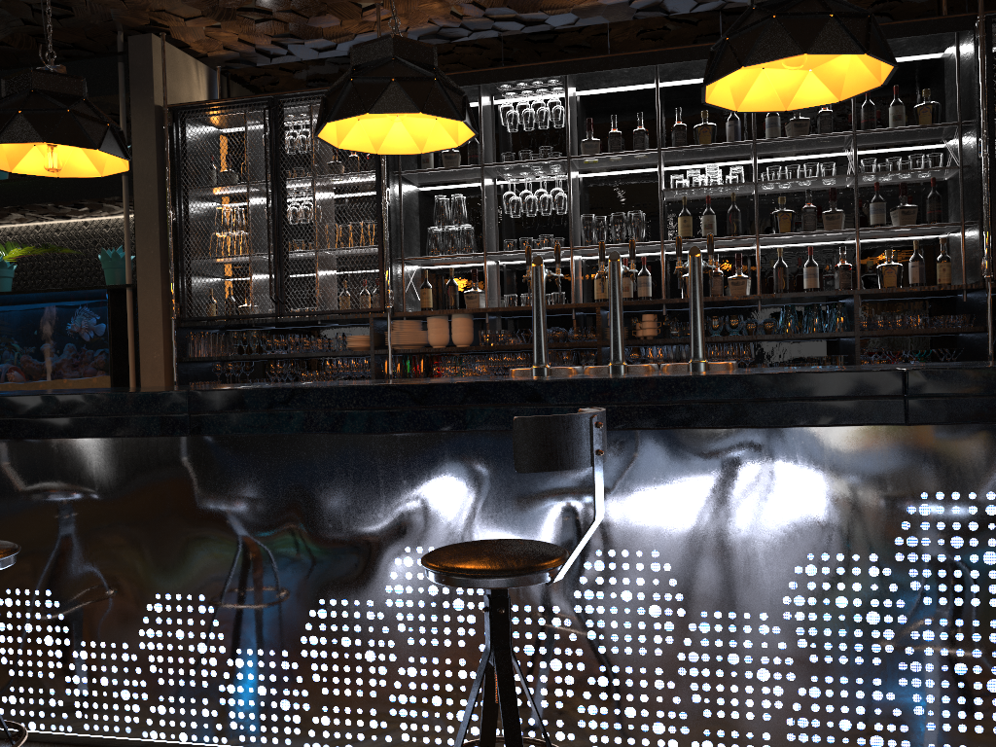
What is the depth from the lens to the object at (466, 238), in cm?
575.0
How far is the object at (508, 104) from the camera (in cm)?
560.1
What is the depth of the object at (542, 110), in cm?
571.4
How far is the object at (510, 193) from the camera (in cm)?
560.6
